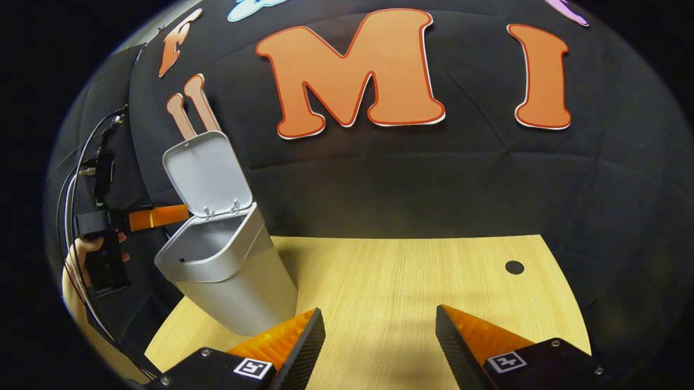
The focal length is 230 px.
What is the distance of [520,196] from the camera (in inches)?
17.55

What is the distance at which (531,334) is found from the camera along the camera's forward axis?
264mm

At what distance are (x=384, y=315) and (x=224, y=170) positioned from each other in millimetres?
491

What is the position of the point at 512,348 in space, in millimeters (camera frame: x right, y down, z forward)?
(76, 80, 59)

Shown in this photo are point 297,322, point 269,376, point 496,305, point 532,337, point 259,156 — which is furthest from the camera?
point 259,156

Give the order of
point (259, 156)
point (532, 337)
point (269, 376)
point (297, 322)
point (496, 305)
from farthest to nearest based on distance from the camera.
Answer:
point (259, 156), point (496, 305), point (532, 337), point (297, 322), point (269, 376)

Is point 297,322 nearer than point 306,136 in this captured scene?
Yes

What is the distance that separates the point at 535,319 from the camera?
11.50 inches

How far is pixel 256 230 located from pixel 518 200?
619mm

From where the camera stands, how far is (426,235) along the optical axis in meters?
0.61

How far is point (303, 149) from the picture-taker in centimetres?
50.7

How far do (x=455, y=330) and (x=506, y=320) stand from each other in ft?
1.41

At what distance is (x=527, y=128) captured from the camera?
34.0cm

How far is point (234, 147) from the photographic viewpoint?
0.55 m

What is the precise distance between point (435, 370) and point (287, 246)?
2.042 ft

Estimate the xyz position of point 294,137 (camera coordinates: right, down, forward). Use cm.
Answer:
(-11.9, -14.9, 48.8)

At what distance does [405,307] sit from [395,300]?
3.3 centimetres

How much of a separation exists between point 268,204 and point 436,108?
0.54m

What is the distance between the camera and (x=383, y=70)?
351 millimetres

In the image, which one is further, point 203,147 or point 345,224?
point 345,224

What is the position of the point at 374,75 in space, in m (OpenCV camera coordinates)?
(0.043, -0.253, 0.361)

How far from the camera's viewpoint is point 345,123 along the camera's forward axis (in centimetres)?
44.0
